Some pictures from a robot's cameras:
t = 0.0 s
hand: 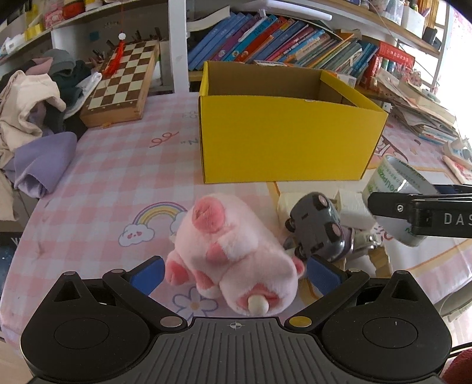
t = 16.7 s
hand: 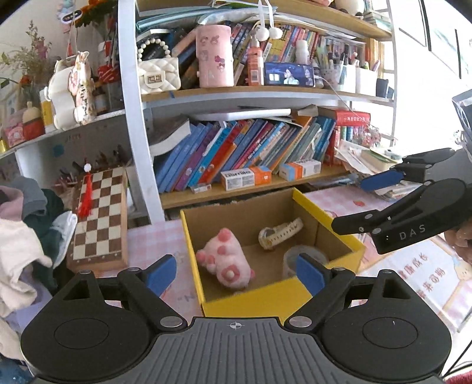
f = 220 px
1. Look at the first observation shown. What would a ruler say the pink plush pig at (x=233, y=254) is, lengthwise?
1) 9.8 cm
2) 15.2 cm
1
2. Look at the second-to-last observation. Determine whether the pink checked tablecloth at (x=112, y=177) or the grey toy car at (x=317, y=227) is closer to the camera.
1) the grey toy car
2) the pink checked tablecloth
1
